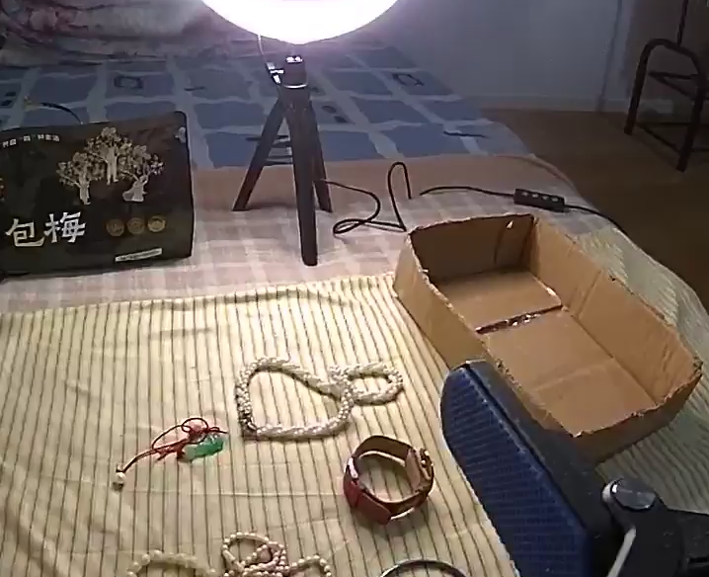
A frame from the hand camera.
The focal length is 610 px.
Q1. From this vantage point, how far off is pixel x=122, y=435? Answer in cm. No need to be exact.
A1. 40 cm.

Q2. What's the camera's distance to pixel x=79, y=57? Answer in cm. No need to be exact.
A2. 114 cm.

Q3. how far away is pixel x=185, y=195 from the camera in this shot
Answer in cm. No need to be exact.
A3. 56 cm.

